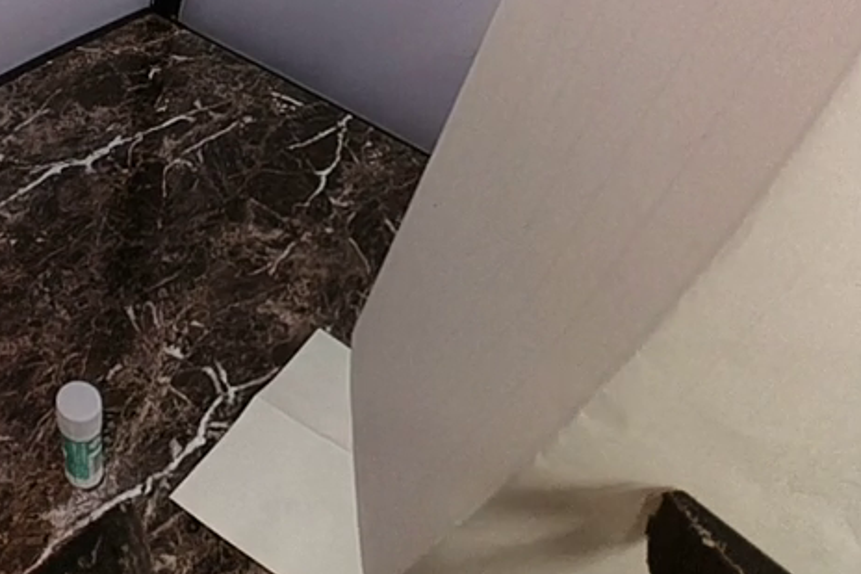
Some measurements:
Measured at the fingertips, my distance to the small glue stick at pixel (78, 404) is 244 mm.
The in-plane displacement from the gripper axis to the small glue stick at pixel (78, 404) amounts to 154 mm to the left and 115 mm down.
